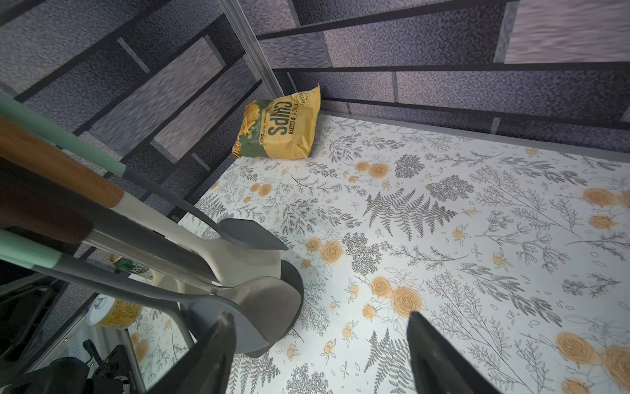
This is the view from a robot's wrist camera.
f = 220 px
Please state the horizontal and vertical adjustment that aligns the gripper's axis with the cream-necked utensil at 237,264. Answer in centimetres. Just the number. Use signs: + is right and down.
[-10.4, 10.6]
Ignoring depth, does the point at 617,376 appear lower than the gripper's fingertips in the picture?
yes
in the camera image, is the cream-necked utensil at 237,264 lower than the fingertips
no
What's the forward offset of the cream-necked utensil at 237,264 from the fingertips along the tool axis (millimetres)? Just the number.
151
